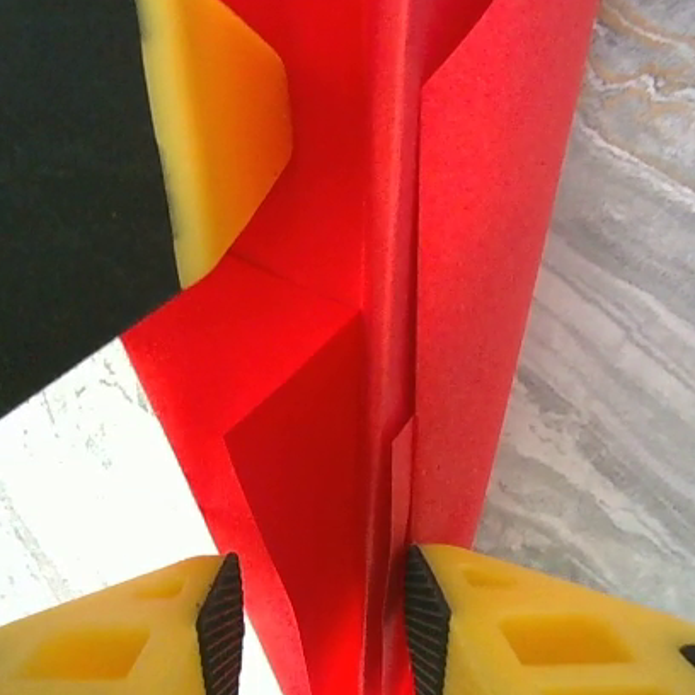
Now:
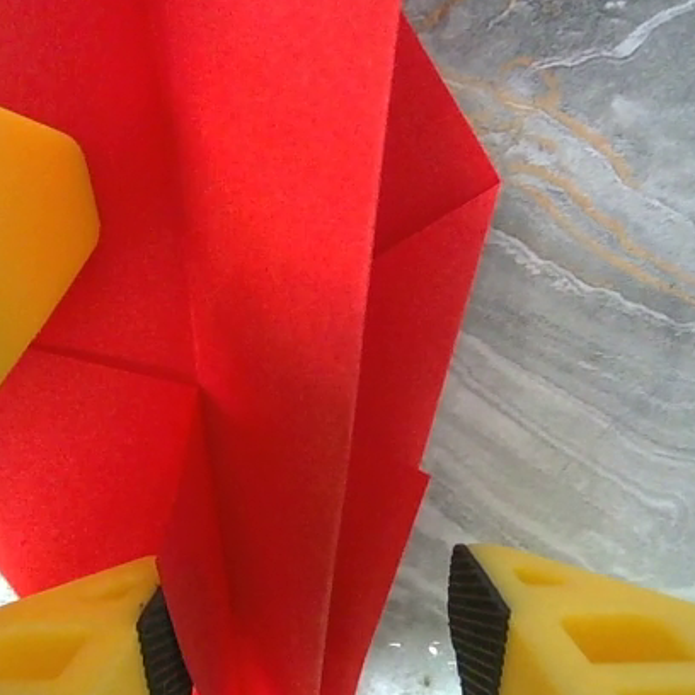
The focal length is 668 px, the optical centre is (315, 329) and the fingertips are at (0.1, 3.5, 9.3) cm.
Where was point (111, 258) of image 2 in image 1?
[298, 177]
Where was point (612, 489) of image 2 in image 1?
out of view
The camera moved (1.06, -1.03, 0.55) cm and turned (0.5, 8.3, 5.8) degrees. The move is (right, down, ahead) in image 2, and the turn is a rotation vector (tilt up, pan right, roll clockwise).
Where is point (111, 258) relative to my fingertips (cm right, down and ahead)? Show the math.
Match in image 1: (298, 177)
Lens distortion: small
With the camera's turn undone = (298, 177) rotated by (-0.5, -8.3, -5.8) degrees = (185, 188)
Shift in x = 185 − 111 = 74 px
Pixels from centre = 185 − 315 = -130 px
Depth = (focal length × move right − pixels from centre × move ahead) ÷ shift = (668 × 1.06 − (-130) × 0.55) ÷ 74 = (708.08 − (-71.5)) ÷ 74 = 779.58 ÷ 74 = 10.5 cm
Right of the camera = (x − centre x) × depth ÷ focal length = (111 − 315) × 10.5 ÷ 668 = -3.2 cm
Down from the camera = (y − centre y) × depth ÷ focal length = (258 − 329) × 10.5 ÷ 668 = -1.1 cm
From the fingertips = (right, down, depth) − fingertips = (-3.2, -1.1, 10.5) − (0.1, 3.5, 9.3) = (-3.3, -4.6, 1.2) cm
Between the fingers? no
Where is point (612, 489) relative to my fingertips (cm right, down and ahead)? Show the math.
Match in image 1: out of view, so can't triangulate
Depth by eye ≈ 10.1 cm
Right of the camera = (x − centre x) × depth ÷ focal length = (612 − 315) × 10.1 ÷ 668 = 4.5 cm
Down from the camera = (y − centre y) × depth ÷ focal length = (489 − 329) × 10.1 ÷ 668 = 2.4 cm
From the fingertips = (right, down, depth) − fingertips = (4.5, 2.4, 10.1) − (0.1, 3.5, 9.3) = (4.4, -1.1, 0.8) cm
Between the fingers? maybe
